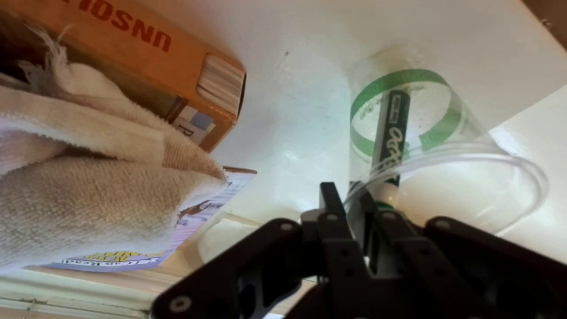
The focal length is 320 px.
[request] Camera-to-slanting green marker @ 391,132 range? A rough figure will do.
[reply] 17 centimeters or so.
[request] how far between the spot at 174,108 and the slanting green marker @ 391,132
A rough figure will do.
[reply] Estimated: 12 centimeters.
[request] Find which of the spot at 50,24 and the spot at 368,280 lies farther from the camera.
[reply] That would be the spot at 50,24.
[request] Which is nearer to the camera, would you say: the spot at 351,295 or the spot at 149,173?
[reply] the spot at 351,295
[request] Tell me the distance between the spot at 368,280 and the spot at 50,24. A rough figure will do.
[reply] Around 16 centimeters, point to point.
